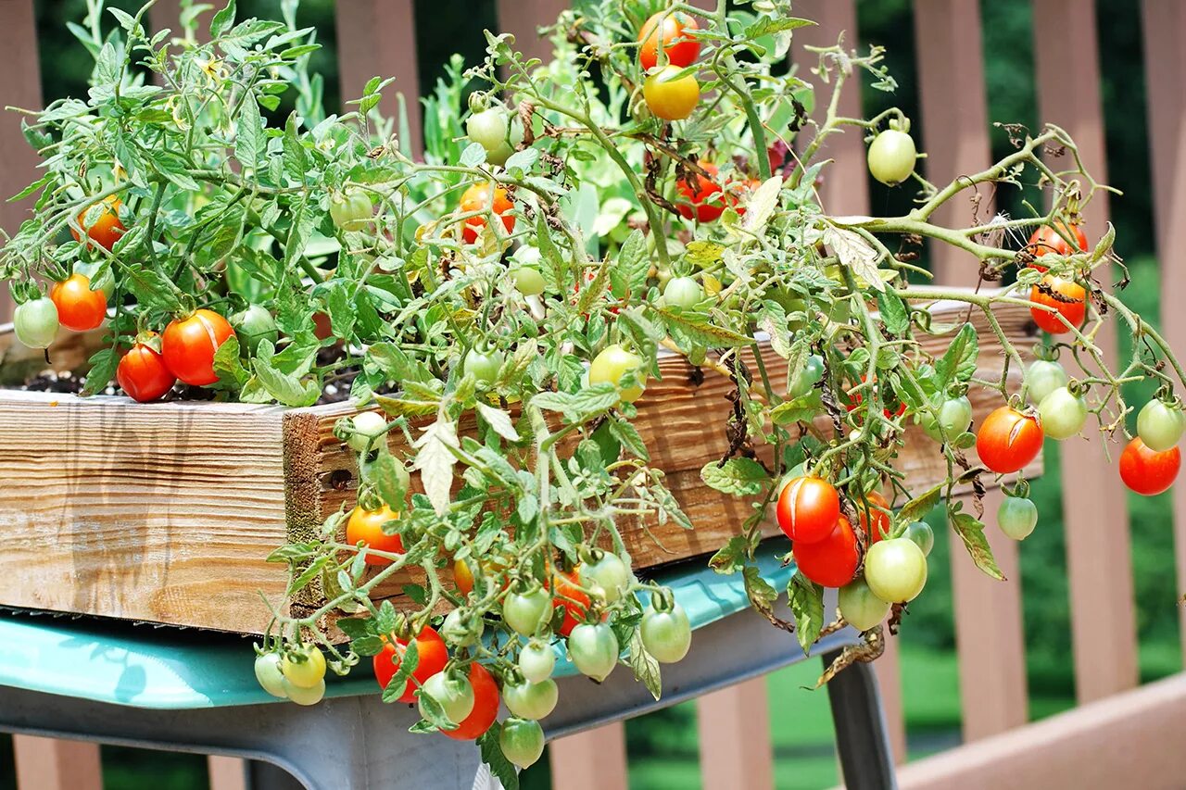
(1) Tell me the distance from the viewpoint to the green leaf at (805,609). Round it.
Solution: I'd say 88 cm.
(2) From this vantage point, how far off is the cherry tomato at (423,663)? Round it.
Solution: I'd estimate 82 cm.
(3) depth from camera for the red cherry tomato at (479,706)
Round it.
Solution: 81 cm, roughly.
